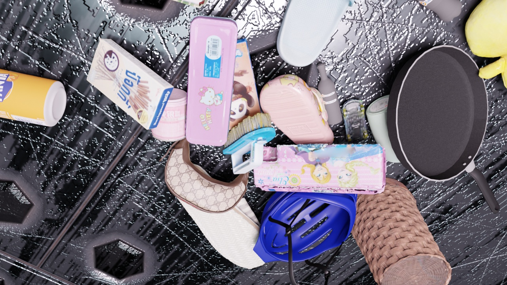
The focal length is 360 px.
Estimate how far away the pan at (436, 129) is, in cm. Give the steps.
Edges: (433, 47), (495, 212)
Actual span across the view ~ 31.2 cm
Span in the image = sqrt((495 - 433)**2 + (212 - 47)**2) = 176 px
Depth = focal length * actual span / span in the image = 360 * 31.2 / 176 = 63.8 cm
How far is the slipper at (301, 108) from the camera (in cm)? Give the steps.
Edges: (269, 80), (331, 143)
Actual span across the view ~ 15.5 cm
Span in the image = sqrt((331 - 269)**2 + (143 - 80)**2) = 88 px
Depth = focal length * actual span / span in the image = 360 * 15.5 / 88 = 63.4 cm
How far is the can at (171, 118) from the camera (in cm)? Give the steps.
Edges: (173, 88), (171, 141)
Actual span across the view ~ 9.4 cm
Span in the image = sqrt((173 - 171)**2 + (141 - 88)**2) = 53 px
Depth = focal length * actual span / span in the image = 360 * 9.4 / 53 = 63.8 cm
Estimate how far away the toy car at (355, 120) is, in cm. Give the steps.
Edges: (351, 99), (358, 142)
Actual span across the view ~ 8.0 cm
Span in the image = sqrt((358 - 351)**2 + (142 - 99)**2) = 44 px
Depth = focal length * actual span / span in the image = 360 * 8.0 / 44 = 65.5 cm
